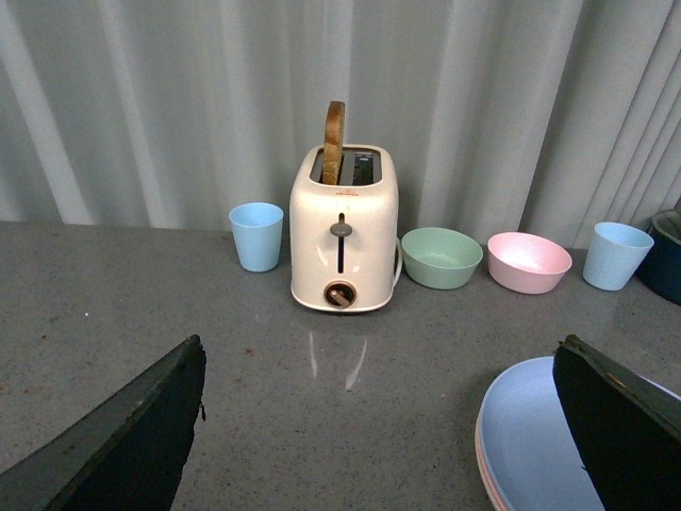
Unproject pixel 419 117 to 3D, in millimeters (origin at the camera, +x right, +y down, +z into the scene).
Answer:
(122, -221, 648)

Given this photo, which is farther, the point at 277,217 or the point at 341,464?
the point at 277,217

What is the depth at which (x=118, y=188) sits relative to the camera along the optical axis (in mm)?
749

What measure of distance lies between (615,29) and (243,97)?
1.669ft

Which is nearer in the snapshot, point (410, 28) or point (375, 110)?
point (410, 28)

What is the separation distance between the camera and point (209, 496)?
13.78 inches

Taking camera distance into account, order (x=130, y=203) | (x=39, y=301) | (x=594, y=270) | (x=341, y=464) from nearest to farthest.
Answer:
(x=341, y=464), (x=39, y=301), (x=594, y=270), (x=130, y=203)

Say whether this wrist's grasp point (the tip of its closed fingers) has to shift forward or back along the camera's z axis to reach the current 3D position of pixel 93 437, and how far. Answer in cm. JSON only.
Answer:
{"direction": "back", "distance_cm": 3.6}

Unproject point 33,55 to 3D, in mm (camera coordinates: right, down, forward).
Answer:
(-439, -295, 603)

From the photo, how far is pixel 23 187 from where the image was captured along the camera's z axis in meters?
0.744

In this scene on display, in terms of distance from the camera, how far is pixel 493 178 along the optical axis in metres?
0.679

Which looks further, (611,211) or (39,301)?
(611,211)

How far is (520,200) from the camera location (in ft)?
2.273

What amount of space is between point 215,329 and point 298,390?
0.146 metres

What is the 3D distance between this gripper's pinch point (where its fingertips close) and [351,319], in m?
0.458

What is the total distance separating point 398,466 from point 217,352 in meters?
0.240

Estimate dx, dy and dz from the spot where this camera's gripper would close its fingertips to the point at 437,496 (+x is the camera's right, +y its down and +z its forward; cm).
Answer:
(7.4, 17.7, 25.5)

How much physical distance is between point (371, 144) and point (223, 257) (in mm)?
301

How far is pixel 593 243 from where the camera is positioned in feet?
2.091

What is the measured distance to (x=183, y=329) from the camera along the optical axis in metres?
0.528

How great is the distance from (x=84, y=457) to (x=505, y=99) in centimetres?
67.7

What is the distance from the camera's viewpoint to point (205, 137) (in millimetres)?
683

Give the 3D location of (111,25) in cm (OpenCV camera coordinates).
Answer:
(-30.9, -32.0, 56.8)

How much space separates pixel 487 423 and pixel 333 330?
0.215 meters

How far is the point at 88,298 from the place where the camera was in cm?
57.6

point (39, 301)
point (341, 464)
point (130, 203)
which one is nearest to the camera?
point (341, 464)

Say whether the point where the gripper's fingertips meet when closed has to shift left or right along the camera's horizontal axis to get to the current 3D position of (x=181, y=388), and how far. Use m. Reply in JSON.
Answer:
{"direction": "left", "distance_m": 0.041}
